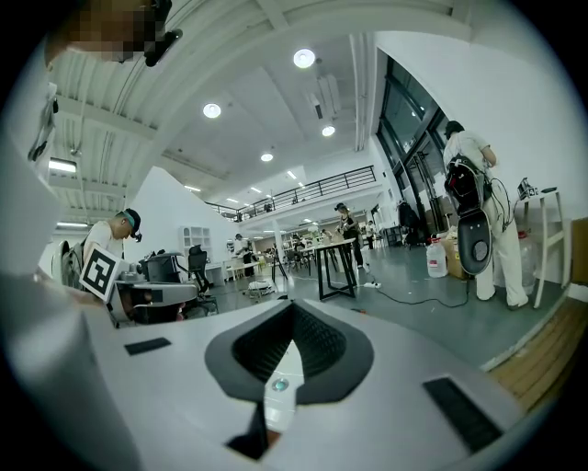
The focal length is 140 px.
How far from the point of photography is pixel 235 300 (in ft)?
7.742

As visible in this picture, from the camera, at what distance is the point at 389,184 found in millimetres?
4399

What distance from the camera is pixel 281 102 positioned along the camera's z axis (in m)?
3.757

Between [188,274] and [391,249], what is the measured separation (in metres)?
5.553

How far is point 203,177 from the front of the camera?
22.301 ft

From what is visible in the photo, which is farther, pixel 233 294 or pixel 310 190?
pixel 310 190

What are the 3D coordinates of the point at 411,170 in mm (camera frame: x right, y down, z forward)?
(3476, -1759, 3142)

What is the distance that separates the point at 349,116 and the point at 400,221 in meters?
4.371

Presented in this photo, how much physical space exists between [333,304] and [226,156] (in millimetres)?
7375

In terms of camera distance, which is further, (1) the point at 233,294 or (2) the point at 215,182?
(2) the point at 215,182

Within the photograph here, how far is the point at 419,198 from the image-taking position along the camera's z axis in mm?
3127

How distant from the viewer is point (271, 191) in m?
7.718

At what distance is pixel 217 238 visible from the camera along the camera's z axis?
453.8 cm

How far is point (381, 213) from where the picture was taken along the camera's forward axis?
17.250ft

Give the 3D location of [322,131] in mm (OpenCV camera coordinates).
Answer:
(1236, -4339, 5200)

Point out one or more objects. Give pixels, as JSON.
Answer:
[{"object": "basin drain", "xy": [279, 385]}]

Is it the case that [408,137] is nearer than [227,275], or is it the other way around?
[408,137]

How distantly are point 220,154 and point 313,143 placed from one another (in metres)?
4.504
